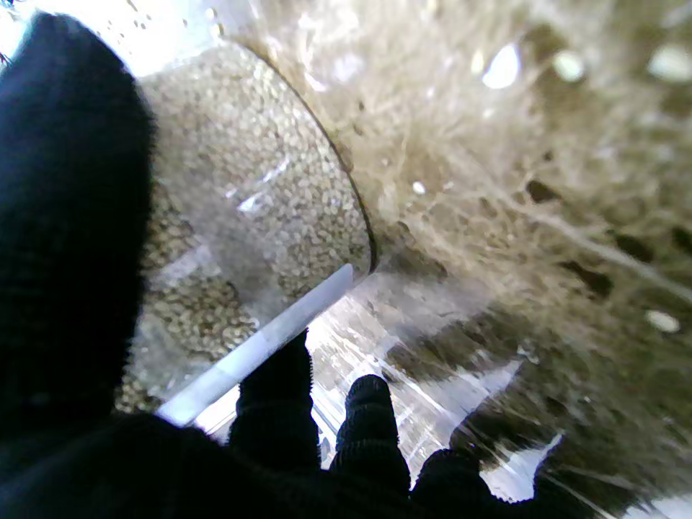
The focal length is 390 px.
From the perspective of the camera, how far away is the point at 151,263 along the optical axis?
75 mm

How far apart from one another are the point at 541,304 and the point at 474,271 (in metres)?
0.014

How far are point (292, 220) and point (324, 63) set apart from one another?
1.28 inches

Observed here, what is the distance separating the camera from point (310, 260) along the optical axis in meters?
0.093

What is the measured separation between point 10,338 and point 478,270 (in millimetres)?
74

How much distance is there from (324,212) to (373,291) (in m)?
0.044

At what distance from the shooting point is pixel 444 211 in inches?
2.93

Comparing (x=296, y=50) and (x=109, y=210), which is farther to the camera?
(x=296, y=50)

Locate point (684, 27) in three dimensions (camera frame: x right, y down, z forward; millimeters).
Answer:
(30, -21, 34)

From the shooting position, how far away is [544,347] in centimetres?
7.5

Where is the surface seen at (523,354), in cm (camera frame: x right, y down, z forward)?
(3.7, 2.0, 8.2)

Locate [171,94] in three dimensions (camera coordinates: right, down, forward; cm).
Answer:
(-3.8, -3.6, 8.6)

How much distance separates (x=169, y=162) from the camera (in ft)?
0.261

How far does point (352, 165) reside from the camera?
92 millimetres

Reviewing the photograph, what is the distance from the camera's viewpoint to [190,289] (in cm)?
7.9

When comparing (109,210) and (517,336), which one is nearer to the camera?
(109,210)

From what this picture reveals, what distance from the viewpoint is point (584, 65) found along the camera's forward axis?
0.042 metres

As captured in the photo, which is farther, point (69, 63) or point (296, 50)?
point (296, 50)

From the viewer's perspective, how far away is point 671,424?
2.42 inches

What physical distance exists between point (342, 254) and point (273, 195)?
2.3cm

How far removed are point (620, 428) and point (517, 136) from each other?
5.9 centimetres
